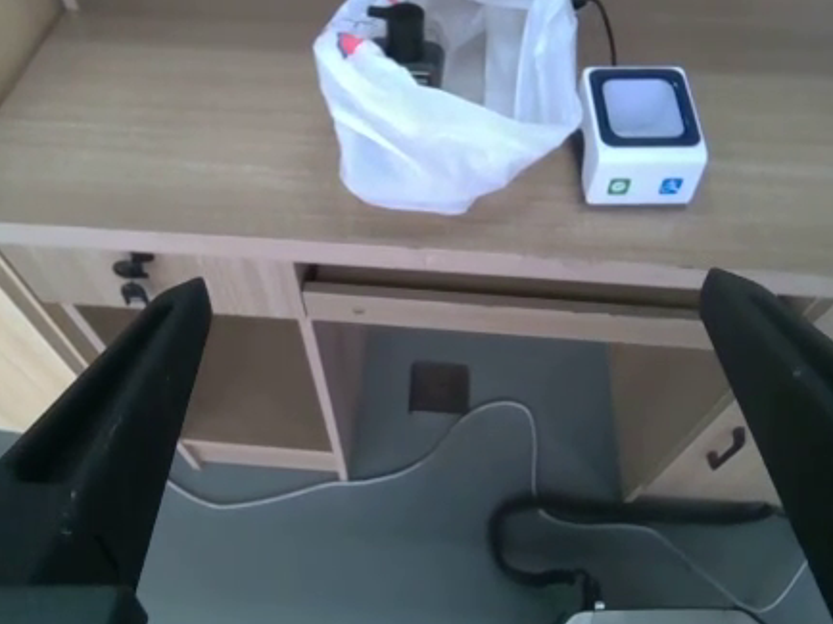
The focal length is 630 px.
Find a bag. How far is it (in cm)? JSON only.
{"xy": [438, 144], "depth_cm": 46.2}
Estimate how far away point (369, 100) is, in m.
0.454
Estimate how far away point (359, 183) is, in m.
0.473
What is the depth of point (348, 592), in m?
0.980
